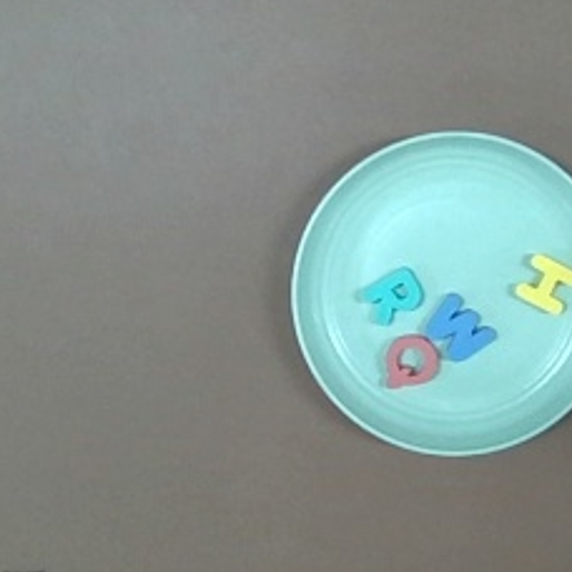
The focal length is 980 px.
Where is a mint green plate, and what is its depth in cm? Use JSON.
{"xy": [445, 204], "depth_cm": 60.9}
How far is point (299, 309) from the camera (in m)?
0.598
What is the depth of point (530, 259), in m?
0.611
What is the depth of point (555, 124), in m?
0.608
